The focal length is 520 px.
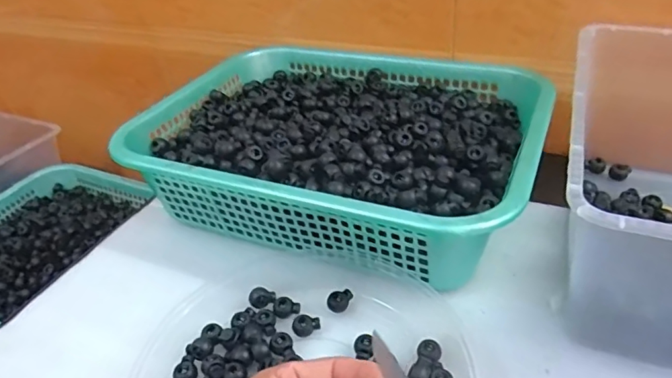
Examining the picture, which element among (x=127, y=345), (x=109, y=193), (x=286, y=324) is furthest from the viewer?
(x=109, y=193)

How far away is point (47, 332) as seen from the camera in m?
0.457

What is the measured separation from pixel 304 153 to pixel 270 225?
2.92 inches

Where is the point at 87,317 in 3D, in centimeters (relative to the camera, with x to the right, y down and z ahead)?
(-22.5, 11.6, 47.2)

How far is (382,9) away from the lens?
60.8 centimetres

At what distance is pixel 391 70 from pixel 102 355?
432mm

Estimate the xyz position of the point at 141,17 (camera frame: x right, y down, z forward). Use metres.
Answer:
(-0.289, -0.255, 0.774)

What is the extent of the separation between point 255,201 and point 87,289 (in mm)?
187

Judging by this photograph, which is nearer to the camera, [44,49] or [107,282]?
[107,282]

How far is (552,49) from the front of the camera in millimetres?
549

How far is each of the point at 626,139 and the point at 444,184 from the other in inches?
9.52

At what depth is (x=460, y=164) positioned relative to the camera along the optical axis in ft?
1.547

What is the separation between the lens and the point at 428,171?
0.452 metres

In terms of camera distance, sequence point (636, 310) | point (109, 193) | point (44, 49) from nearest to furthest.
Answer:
point (636, 310), point (109, 193), point (44, 49)

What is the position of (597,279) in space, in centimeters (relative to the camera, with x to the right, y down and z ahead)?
(17.5, 6.1, 35.0)

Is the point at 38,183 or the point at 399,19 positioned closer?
the point at 399,19

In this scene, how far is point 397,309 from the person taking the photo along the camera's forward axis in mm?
425

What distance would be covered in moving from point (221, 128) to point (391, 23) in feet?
0.769

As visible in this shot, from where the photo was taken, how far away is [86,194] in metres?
0.876

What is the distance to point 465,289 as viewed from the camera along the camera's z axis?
44.9cm

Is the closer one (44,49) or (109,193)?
(109,193)

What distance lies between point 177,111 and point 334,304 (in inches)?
11.33

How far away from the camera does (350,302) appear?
436 mm
